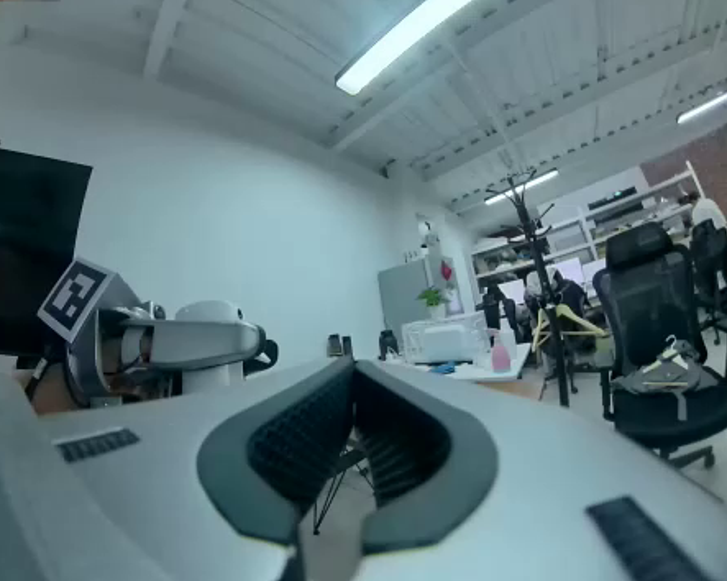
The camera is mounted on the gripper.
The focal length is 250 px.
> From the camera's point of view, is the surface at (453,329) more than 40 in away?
Yes
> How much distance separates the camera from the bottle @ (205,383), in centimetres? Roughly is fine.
About 16 cm from the camera.
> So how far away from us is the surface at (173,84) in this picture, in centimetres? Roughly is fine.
The camera is 101 cm from the surface at (173,84).
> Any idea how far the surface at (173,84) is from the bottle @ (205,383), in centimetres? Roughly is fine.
Around 201 cm, point to point.
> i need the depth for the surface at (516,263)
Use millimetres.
The surface at (516,263) sits about 3534 mm away.
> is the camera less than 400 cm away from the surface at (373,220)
Yes
